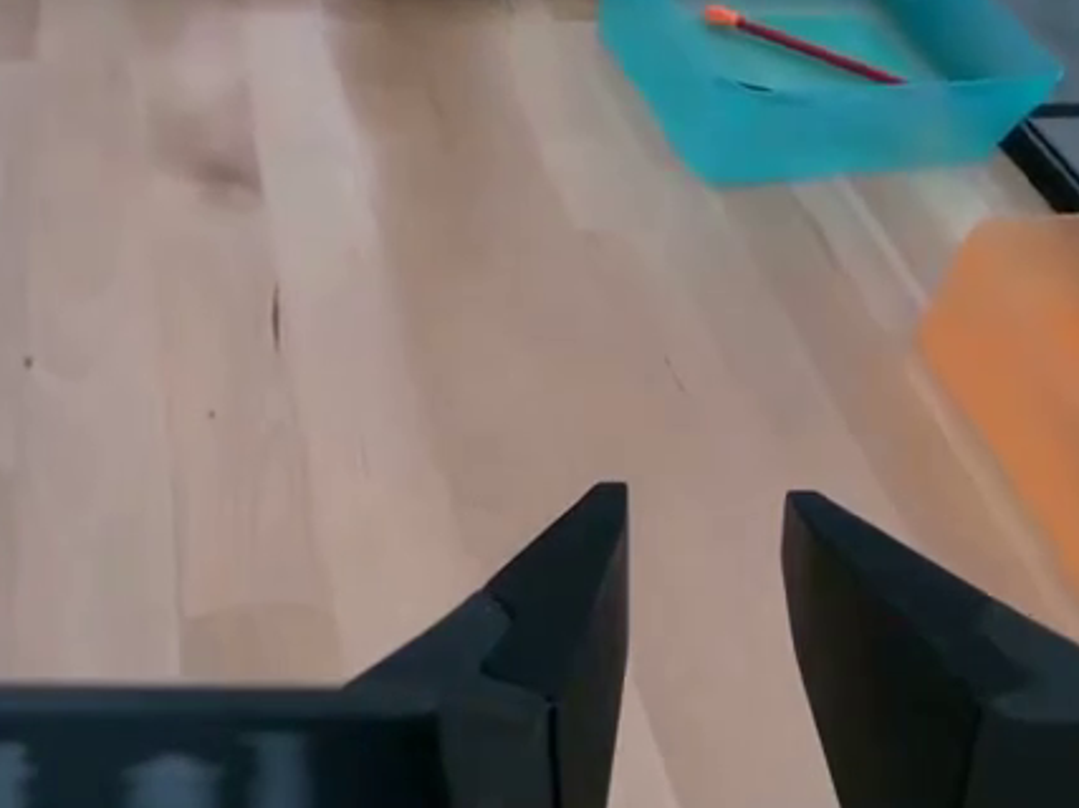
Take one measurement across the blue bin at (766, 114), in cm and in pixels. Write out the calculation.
Actual size ≈ 27.2 cm
Edge pixels: (622, 66), (1057, 66)
Size in the image = 1057 − 622 = 435 px
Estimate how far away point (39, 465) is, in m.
0.284
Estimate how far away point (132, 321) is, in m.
0.327
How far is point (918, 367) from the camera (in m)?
0.420
